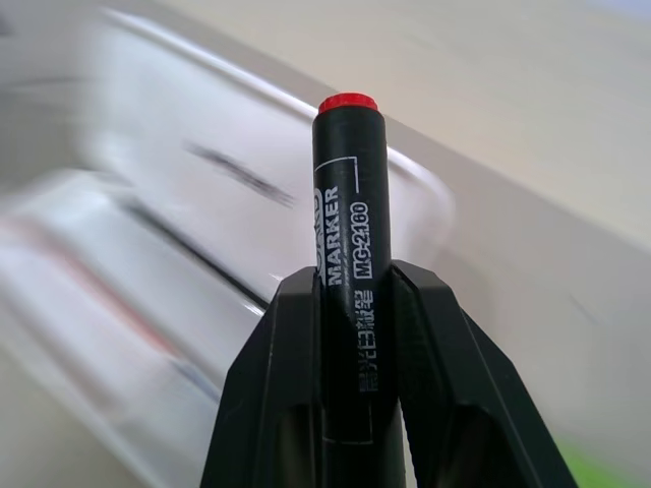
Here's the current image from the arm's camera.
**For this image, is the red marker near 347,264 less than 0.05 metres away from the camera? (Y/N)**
N

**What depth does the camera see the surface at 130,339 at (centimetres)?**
about 19.5 centimetres

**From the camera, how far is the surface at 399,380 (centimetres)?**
about 7.9 centimetres

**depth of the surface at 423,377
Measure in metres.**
about 0.065 metres

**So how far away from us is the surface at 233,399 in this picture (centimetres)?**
about 6.1 centimetres

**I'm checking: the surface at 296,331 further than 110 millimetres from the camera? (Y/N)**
N

